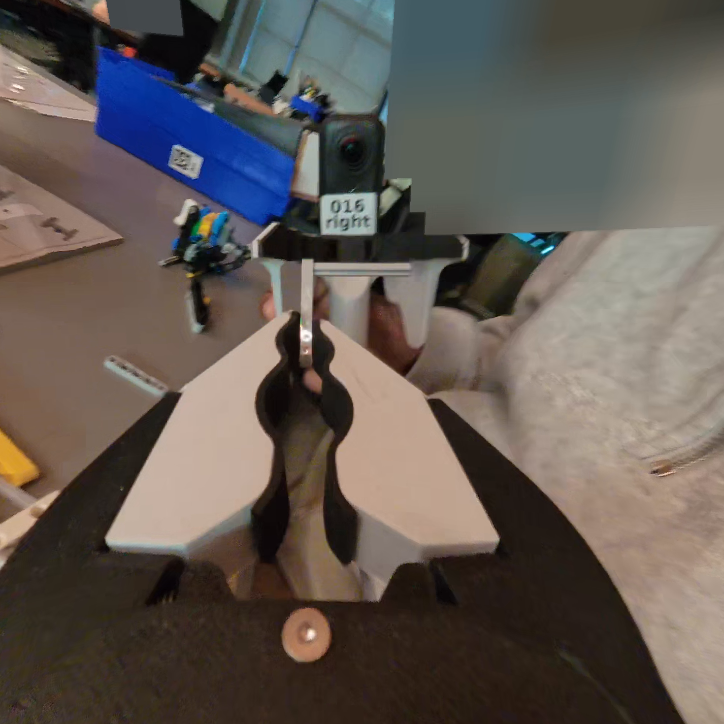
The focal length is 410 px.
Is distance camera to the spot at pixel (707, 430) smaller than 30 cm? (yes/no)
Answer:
Yes.
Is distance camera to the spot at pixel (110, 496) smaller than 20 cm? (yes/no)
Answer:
Yes.
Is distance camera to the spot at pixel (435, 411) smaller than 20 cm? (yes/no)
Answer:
Yes.
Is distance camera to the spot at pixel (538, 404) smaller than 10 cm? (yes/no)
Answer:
No.
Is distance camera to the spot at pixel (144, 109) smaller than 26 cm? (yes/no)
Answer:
No.
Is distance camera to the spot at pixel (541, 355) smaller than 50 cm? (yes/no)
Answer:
Yes.
